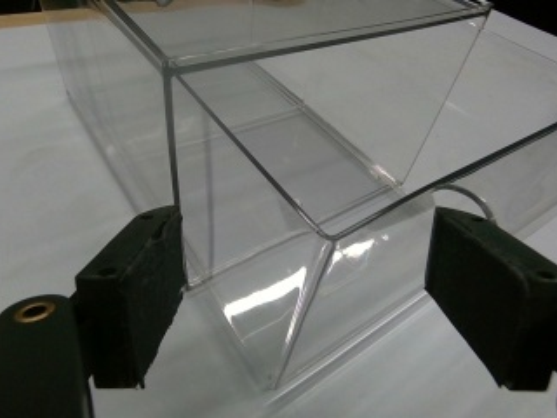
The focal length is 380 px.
Input: How far does the box at 319,175 lie from the point of view of this shot in millimetres? Just the number.
Output: 246
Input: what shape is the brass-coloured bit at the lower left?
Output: it's a round ring.
Input: Can you tell how far the spot at 465,328 is from the camera in millimetres? Just the number.
Output: 85
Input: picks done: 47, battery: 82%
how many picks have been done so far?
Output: 47 picks have been done.
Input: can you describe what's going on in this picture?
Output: a clear plastic container with an open, sloped front is sitting on a pale, whitish surface. two dark gripper fingers reach in from the left and right edges of the view. light is reflecting off the front of the container.
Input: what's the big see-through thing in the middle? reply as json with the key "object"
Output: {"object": "clear plastic bin"}
Input: Which sits closer to the camera, the spot at 167,291 or the spot at 458,396, in this frame?
Output: spot at 167,291
Input: From the camera's point of view, is the spot at 114,175 or the spot at 488,25 farther away?
Output: spot at 488,25
